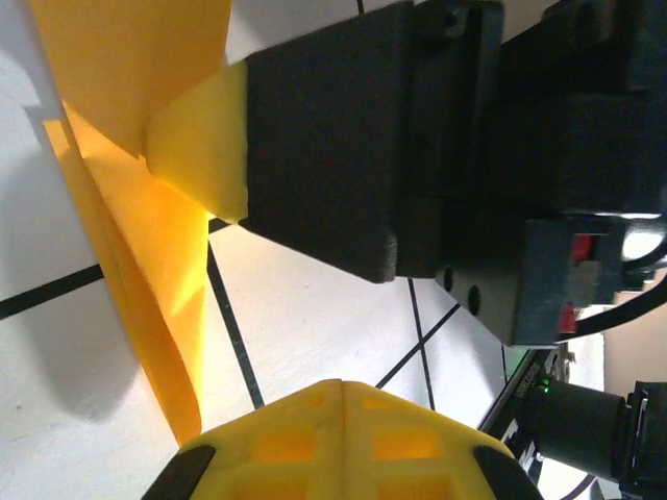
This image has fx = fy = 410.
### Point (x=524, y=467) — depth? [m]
0.314 metres

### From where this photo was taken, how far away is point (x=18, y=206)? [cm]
9.0 centimetres

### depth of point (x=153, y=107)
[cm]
11.0 centimetres

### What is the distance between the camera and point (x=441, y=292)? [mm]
232 millimetres

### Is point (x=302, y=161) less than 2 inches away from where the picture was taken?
No

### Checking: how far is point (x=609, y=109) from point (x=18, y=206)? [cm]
11.6 centimetres

